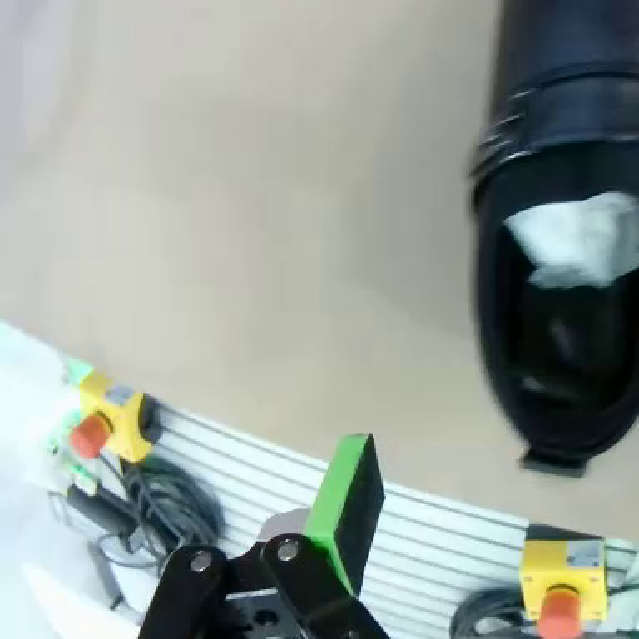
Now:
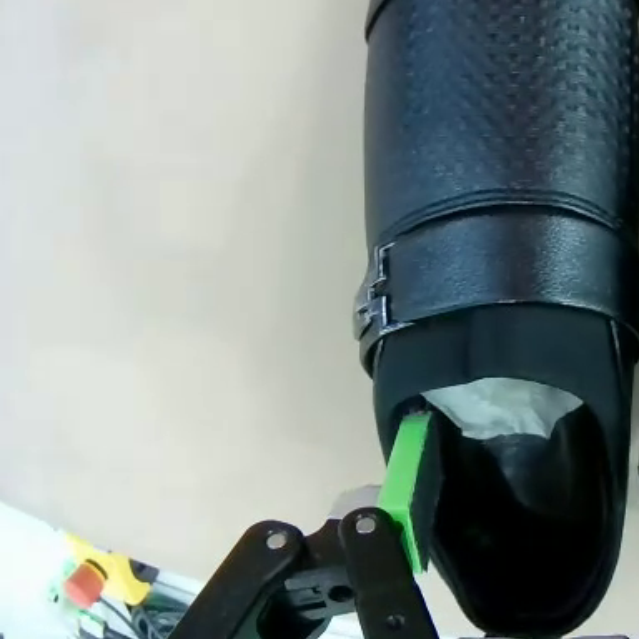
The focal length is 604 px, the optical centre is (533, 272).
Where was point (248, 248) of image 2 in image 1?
[361, 101]
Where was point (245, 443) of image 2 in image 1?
[311, 282]
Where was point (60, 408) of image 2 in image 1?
[126, 236]
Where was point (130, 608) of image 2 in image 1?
[126, 466]
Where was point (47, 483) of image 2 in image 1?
[89, 313]
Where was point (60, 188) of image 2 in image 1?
[182, 27]
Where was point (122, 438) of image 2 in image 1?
[185, 269]
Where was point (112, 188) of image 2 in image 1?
[237, 32]
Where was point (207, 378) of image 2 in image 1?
[290, 216]
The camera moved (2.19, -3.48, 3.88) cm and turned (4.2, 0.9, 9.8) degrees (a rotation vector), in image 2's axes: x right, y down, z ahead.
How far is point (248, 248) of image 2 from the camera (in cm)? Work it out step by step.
In image 1: (361, 101)
Lens distortion: too large to triangulate
Depth ~ 22.7 cm
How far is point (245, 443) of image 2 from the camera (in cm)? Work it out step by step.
In image 1: (311, 282)
Lens distortion: too large to triangulate
Depth ~ 26.0 cm
